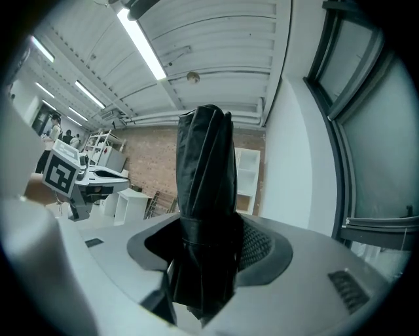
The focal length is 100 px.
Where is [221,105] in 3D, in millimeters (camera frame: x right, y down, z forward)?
(240, -1217, 1792)

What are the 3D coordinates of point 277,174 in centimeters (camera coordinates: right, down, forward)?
(75.7, 9.1, 97.9)

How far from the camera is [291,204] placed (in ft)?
1.934

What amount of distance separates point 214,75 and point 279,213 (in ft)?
6.514

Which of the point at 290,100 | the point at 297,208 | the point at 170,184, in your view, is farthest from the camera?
the point at 170,184

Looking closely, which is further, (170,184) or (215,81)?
(170,184)

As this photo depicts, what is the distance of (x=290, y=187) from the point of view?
662 millimetres

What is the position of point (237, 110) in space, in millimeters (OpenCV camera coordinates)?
(570, -1141, 1788)

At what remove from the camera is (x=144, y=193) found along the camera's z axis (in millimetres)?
1864

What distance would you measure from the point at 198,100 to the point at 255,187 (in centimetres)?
189.6

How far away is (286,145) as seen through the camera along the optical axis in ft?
2.732

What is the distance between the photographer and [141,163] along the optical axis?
2.121 meters

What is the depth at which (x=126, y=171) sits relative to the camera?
2.026 metres

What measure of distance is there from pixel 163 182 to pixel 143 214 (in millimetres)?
763

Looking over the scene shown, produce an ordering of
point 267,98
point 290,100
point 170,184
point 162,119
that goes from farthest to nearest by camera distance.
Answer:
1. point 162,119
2. point 170,184
3. point 267,98
4. point 290,100

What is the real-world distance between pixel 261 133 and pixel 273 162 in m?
0.830

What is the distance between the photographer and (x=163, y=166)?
6.397 feet

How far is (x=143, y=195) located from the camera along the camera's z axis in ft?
5.550

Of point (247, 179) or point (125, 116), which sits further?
point (125, 116)

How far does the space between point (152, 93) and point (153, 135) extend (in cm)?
102.0

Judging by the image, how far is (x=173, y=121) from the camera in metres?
2.039

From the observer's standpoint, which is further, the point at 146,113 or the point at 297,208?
the point at 146,113

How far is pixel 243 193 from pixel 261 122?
1.219 metres
